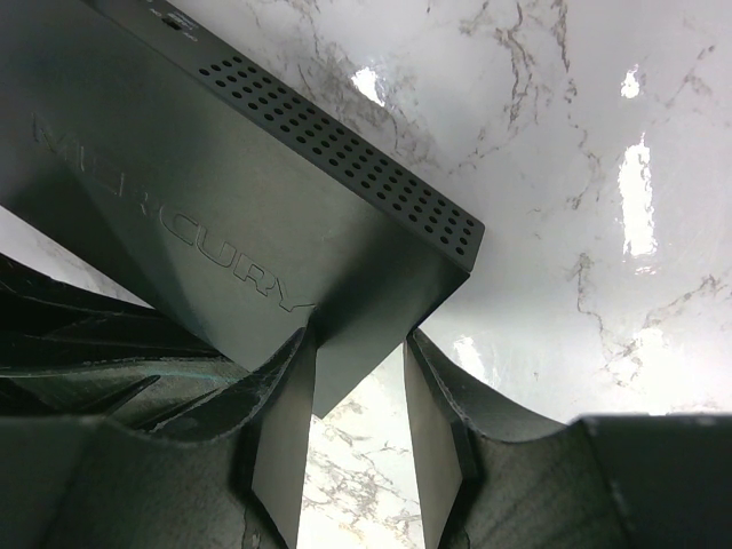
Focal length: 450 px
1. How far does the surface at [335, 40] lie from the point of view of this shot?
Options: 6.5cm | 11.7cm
11.7cm
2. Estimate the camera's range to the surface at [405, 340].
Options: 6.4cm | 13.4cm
13.4cm
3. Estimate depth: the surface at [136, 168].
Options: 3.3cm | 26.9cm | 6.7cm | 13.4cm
13.4cm
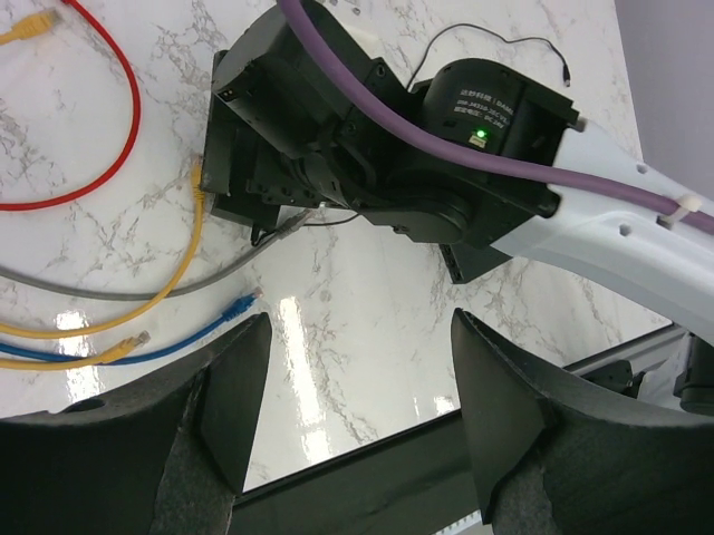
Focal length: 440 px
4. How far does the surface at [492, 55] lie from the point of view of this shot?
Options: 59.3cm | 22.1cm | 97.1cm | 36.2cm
59.3cm
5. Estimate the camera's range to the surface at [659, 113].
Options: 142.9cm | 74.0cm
74.0cm
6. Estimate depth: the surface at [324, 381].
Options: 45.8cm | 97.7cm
45.8cm
